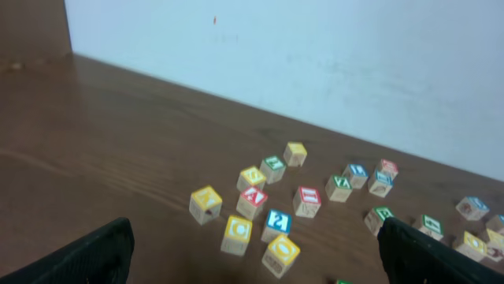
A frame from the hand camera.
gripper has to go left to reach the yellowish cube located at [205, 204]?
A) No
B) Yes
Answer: B) Yes
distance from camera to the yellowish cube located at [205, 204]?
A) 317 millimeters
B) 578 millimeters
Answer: A) 317 millimeters
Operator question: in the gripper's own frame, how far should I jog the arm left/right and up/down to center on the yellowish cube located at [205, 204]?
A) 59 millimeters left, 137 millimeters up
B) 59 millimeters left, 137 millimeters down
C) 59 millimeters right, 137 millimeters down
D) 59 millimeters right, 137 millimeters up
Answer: B) 59 millimeters left, 137 millimeters down
